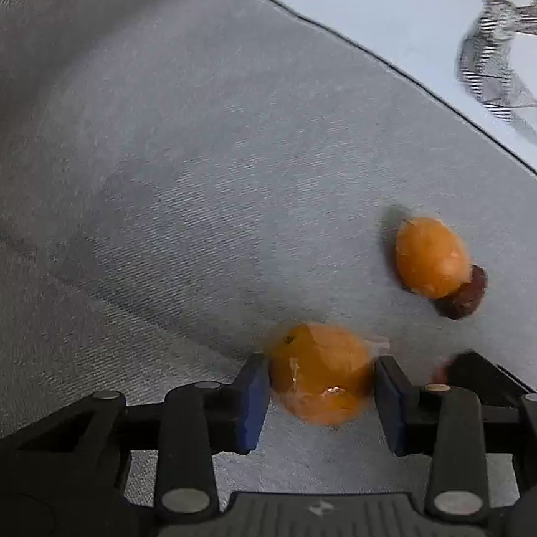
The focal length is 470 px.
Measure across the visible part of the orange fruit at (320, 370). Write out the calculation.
True size ~ 3.5 cm
Edges: (320, 324), (320, 423)
Size in the image = 423 - 324 = 99 px
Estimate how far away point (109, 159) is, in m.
0.187
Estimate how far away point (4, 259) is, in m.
0.152
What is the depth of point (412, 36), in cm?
30.4
